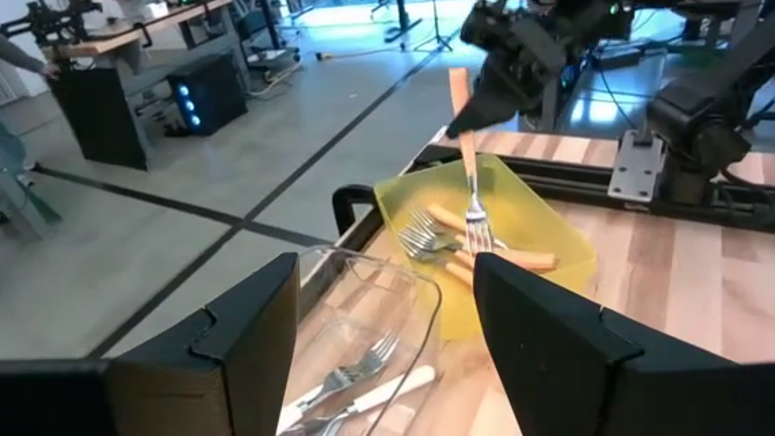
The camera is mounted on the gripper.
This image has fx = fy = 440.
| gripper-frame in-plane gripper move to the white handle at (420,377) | 6.4cm to the right, 26.6cm down. |
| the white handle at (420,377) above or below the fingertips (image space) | Below. |
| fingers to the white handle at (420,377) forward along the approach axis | 25.6cm. |
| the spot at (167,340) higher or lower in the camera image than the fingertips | Lower. |
